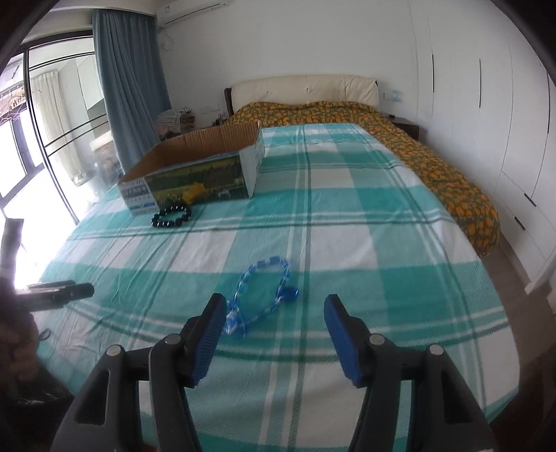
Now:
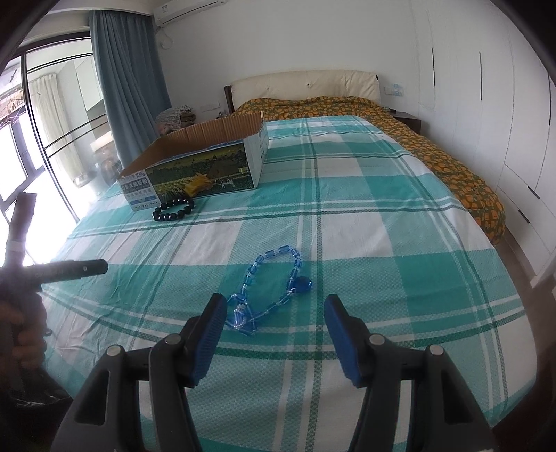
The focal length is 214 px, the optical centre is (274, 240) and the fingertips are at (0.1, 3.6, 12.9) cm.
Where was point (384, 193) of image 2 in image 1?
[374, 206]
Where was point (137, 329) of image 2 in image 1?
[137, 331]
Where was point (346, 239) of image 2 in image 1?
[333, 250]
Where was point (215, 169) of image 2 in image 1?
[212, 178]
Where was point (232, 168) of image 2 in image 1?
[228, 178]
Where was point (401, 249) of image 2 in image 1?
[386, 261]
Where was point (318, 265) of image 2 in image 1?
[305, 275]
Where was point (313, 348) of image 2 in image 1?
[297, 352]
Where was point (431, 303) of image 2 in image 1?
[411, 314]
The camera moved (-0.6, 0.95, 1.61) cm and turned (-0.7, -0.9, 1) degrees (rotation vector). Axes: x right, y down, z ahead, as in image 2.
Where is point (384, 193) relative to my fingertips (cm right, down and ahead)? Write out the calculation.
Match in image 1: (374, 206)
Lens distortion: too large to triangulate
Depth ~ 27.2 cm
Right of the camera ~ 15.9 cm
Down from the camera ~ -6.7 cm
Offset = (right, down, depth) - fingertips = (15.9, -6.7, 27.2) - (0.1, 3.6, 12.9) = (15.8, -10.3, 14.3) cm
Would closing now pinch that exact spot? no
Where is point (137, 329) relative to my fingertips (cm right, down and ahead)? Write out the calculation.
Match in image 1: (137, 331)
Lens distortion: too large to triangulate
Depth ~ 17.5 cm
Right of the camera ~ -14.3 cm
Down from the camera ~ 9.3 cm
Offset = (right, down, depth) - fingertips = (-14.3, 9.3, 17.5) - (0.1, 3.6, 12.9) = (-14.4, 5.7, 4.6) cm
Would closing now pinch that exact spot? no
